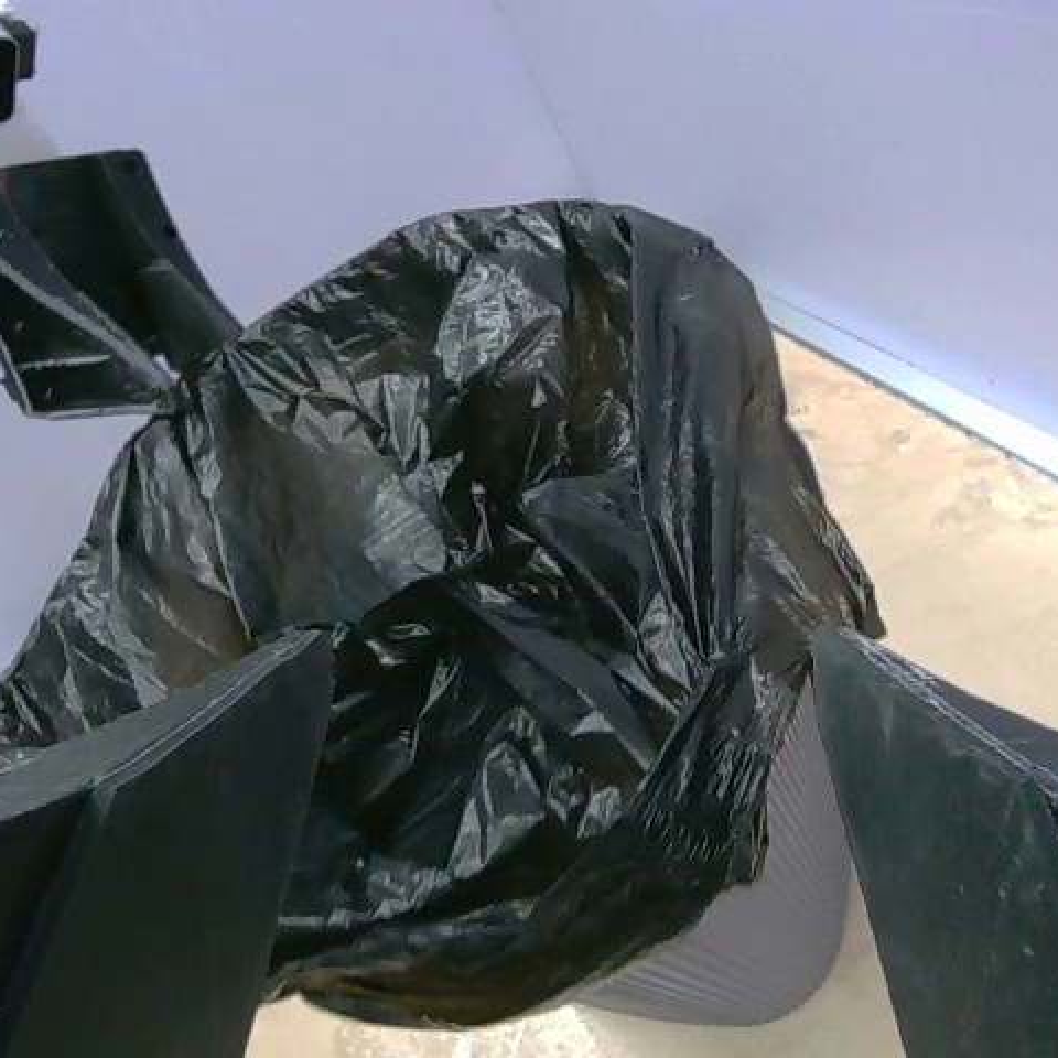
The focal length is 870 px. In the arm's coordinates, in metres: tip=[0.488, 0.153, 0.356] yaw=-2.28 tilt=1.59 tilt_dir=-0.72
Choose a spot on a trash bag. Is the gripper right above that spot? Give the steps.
Trash bag: pixel (505, 461)
Where the gripper would land: (901, 1035)
Offset right in the image ~ -0.051 m
Offset up in the image ~ 0.122 m
Image right, in the arm's axes = (cos(yaw), sin(yaw)) = (cos(-2.28), sin(-2.28)) = (-0.651, -0.759)
Image up, in the arm's axes = (-sin(yaw), cos(yaw)) = (0.759, -0.651)
Move = offset right * image right + offset up * image up = -0.051 * (-0.651, -0.759) + 0.122 * (0.759, -0.651) = (0.126, -0.041) m
Goal = tip + move = (0.488, 0.153) + (0.126, -0.041) = (0.614, 0.112) m
Distance to move = sqrt(0.126**2 + (-0.041)**2) = 0.133 m
Lined up (within 0.02 m)? 0.133 >= 0.02, so no
